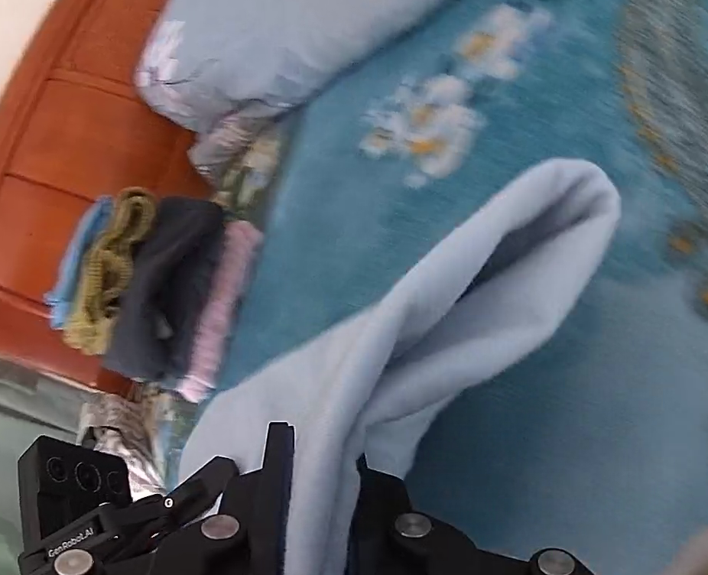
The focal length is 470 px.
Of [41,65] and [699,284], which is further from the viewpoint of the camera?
[41,65]

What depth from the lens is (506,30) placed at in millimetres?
295

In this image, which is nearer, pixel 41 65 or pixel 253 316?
pixel 253 316

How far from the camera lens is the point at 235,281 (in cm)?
58.4

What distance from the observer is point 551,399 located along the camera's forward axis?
182 mm

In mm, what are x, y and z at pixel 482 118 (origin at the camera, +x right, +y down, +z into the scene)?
(88, -114, 294)

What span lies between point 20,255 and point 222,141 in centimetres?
55.9

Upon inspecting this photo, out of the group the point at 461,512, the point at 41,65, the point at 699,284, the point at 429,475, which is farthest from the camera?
the point at 41,65

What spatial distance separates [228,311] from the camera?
57.5cm

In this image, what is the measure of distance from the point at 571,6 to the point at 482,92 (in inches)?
3.65

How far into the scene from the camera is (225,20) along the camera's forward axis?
751mm

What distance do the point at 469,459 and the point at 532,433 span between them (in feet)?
0.124

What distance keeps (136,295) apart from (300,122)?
344mm

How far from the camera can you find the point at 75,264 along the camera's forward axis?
496 millimetres

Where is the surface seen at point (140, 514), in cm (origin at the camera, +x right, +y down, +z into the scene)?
(-10.7, 11.5, 20.0)

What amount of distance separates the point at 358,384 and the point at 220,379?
504 millimetres

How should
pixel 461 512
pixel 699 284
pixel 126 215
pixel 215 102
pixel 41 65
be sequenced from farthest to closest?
pixel 41 65
pixel 215 102
pixel 126 215
pixel 461 512
pixel 699 284

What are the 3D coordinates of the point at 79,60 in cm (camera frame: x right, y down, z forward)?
(-66.2, -58.2, 92.4)

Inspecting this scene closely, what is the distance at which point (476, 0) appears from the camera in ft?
1.120

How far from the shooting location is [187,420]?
0.621 m

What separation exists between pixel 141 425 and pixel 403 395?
0.904 metres

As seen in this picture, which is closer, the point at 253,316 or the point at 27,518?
the point at 27,518

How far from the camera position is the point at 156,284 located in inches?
18.92
